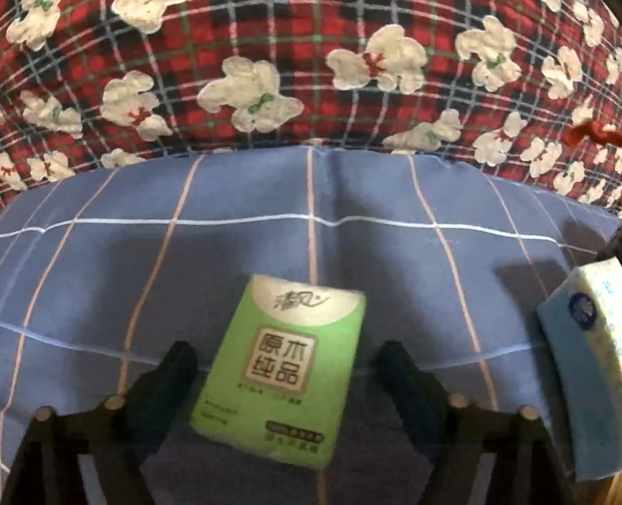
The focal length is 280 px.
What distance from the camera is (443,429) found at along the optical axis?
5.8 cm

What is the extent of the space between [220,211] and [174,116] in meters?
0.097

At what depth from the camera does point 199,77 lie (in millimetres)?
159

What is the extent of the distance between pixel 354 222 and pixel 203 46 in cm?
16.0

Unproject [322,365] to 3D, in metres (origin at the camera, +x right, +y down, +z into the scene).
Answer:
(0.004, 0.038, 0.087)

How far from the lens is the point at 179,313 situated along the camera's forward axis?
123mm

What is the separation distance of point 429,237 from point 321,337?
115 millimetres

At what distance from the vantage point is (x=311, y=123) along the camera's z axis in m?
0.207

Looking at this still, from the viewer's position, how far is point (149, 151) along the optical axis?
0.685 feet

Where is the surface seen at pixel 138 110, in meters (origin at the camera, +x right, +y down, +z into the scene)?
(-0.135, -0.119, 0.171)

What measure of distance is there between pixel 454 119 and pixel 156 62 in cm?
24.5

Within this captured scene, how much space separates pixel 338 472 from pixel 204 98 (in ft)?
0.787

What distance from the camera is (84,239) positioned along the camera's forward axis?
5.84 inches

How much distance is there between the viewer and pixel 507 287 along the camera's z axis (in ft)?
0.498

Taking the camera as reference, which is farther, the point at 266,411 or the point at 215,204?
the point at 215,204

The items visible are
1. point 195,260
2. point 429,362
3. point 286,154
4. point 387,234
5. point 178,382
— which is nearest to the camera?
point 178,382

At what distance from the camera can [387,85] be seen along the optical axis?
18.0 cm

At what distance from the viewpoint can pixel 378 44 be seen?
151mm

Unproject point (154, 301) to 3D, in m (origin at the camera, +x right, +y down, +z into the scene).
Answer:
(-0.080, 0.025, 0.125)

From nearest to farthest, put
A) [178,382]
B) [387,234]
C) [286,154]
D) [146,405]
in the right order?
[146,405], [178,382], [387,234], [286,154]

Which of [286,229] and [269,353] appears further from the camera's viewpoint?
[286,229]

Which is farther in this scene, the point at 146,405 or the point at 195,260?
the point at 195,260

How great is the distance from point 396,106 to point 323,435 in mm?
225
